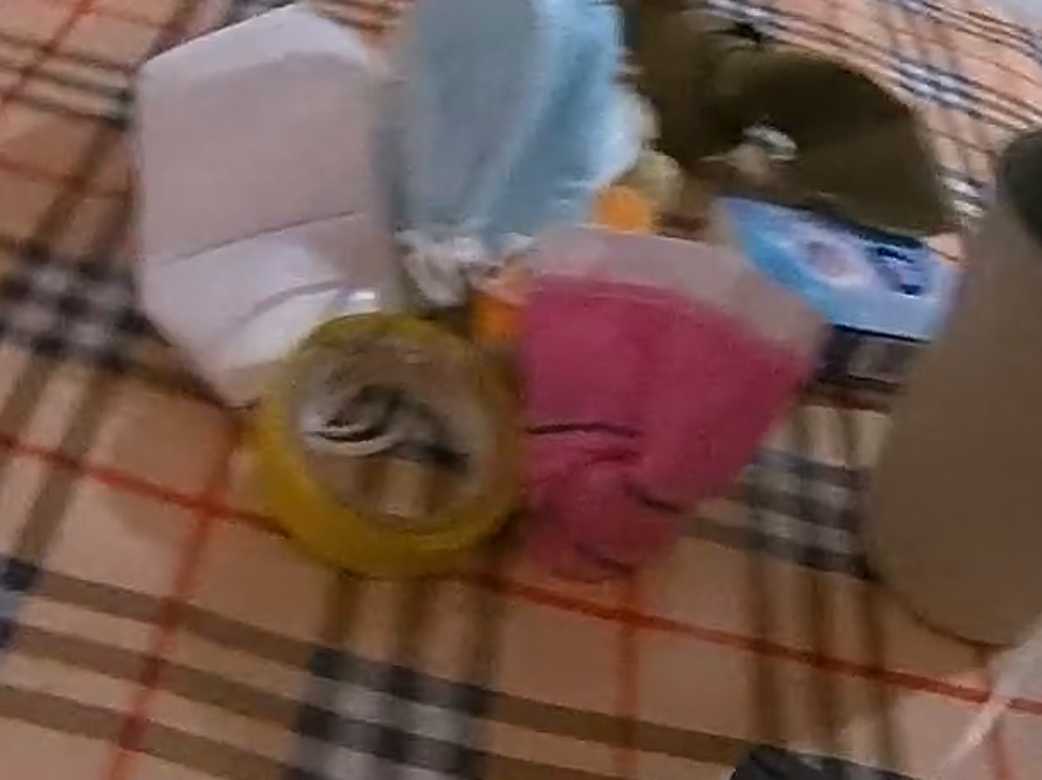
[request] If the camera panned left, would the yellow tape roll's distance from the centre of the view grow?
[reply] no
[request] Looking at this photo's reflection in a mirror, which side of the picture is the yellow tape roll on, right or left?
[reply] right
